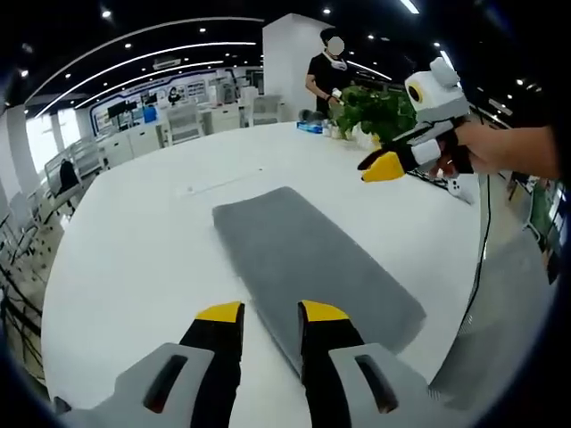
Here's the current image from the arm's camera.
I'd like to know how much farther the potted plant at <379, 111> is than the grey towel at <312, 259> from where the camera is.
29.2 cm
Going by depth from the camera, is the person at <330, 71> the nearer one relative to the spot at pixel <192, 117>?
Yes
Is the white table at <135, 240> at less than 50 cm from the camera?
Yes
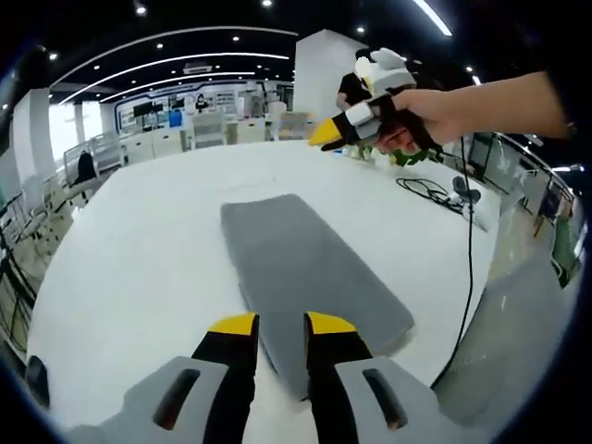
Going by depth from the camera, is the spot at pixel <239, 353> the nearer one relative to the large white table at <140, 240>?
Yes
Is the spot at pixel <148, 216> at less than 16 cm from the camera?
No
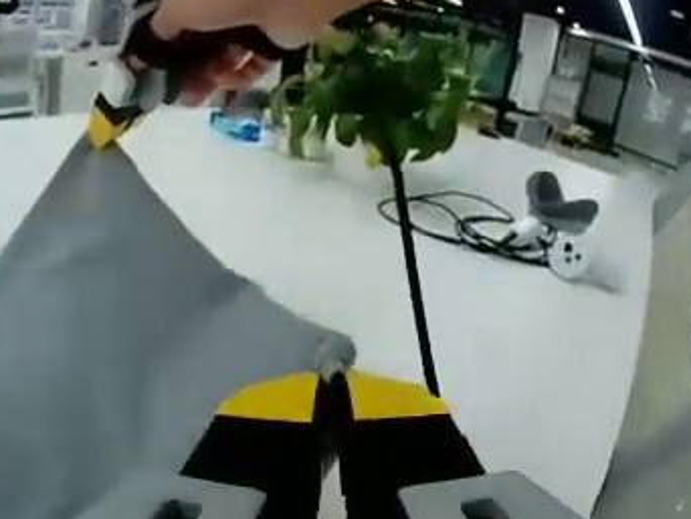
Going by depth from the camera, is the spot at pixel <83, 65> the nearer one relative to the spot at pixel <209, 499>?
No
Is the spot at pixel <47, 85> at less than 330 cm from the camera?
Yes
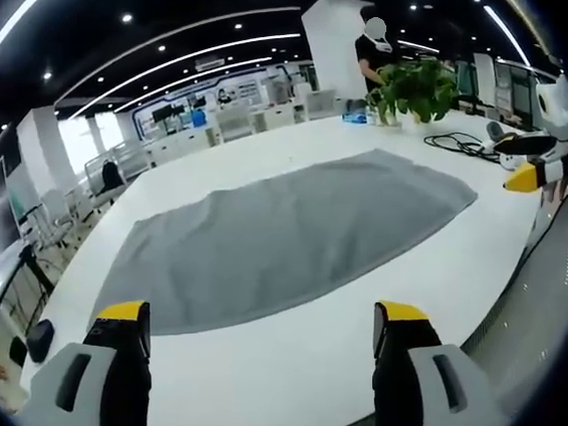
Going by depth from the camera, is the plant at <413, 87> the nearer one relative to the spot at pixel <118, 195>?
Yes
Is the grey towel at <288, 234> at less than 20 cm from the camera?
No
